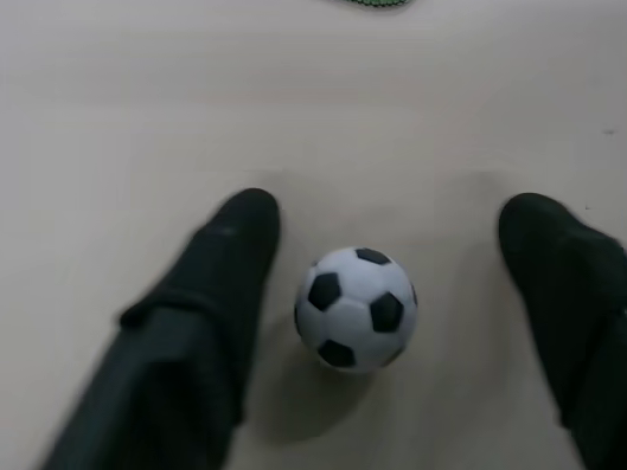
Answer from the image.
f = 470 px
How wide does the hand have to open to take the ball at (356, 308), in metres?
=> roughly 0.023 metres
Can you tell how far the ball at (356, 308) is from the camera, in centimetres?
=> roughly 8.2 centimetres
